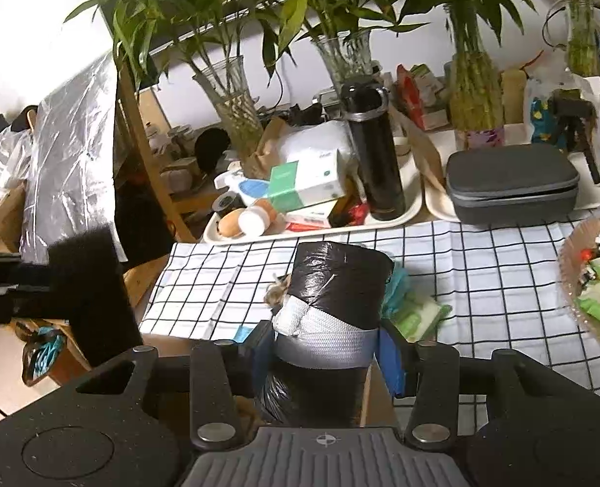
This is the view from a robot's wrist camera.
The z-distance from the camera to the cloth near (x=501, y=272) is forty-five centimetres.
The z-distance from the camera to the black flask near (x=374, y=150) is fifty-three centimetres.
The z-distance from the camera to the grey case near (x=511, y=185) is forty-five centimetres.
The z-distance from the camera to the green pack near (x=418, y=311) is forty-three centimetres.
The z-distance from the camera to point (x=102, y=186) is seventy-six centimetres.
The z-distance from the camera to point (x=415, y=357) is nine centimetres.
Point (x=530, y=164) sits forty-seven centimetres from the camera.
